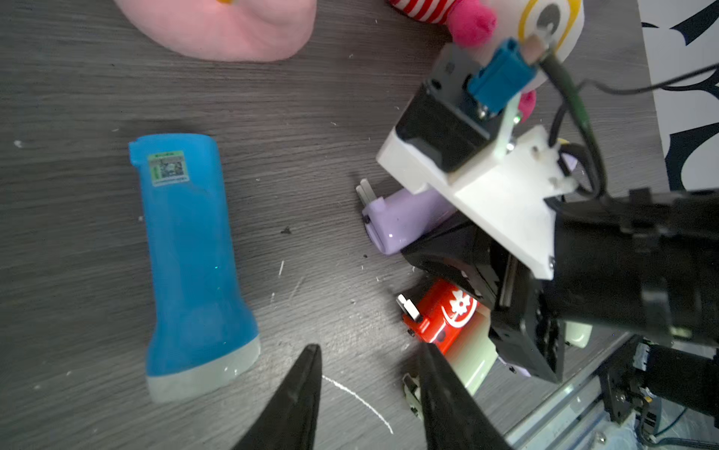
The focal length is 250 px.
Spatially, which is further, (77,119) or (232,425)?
(232,425)

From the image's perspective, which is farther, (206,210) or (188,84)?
(188,84)

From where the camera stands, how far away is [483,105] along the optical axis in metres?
0.09

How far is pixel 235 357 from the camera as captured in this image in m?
0.12

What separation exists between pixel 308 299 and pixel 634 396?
459 millimetres

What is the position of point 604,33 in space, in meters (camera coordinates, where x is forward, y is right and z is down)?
(0.397, 0.378, -0.272)

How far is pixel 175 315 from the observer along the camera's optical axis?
0.11 m

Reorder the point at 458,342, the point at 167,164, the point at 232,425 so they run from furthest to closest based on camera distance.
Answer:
1. the point at 458,342
2. the point at 232,425
3. the point at 167,164

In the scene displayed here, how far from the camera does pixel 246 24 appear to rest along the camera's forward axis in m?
0.12

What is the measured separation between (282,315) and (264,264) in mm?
33

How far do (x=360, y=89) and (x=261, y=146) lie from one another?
0.09m

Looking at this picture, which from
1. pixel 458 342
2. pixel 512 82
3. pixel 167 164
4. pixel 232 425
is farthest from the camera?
pixel 458 342

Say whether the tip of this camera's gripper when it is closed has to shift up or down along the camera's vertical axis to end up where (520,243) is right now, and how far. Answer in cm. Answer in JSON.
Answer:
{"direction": "up", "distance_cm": 3.9}

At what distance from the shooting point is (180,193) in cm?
12.1

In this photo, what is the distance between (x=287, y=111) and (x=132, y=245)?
11.7 centimetres

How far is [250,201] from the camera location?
0.16 m

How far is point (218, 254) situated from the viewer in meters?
0.13

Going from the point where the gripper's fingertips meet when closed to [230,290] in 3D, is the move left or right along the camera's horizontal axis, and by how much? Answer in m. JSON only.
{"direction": "left", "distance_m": 0.070}

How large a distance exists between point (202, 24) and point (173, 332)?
131mm

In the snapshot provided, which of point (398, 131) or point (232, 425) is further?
point (232, 425)

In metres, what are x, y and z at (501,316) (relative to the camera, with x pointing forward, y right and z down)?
(0.111, 0.060, 0.041)

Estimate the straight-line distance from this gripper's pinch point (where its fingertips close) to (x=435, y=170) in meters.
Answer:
0.07

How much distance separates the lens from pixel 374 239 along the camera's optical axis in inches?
7.43

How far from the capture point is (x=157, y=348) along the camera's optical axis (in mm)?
108

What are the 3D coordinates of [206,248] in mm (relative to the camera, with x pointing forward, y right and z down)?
(125, -80, 15)

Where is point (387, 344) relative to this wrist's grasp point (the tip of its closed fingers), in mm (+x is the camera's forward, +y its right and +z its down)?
(101, 16, 44)

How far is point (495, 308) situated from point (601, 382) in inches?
13.88
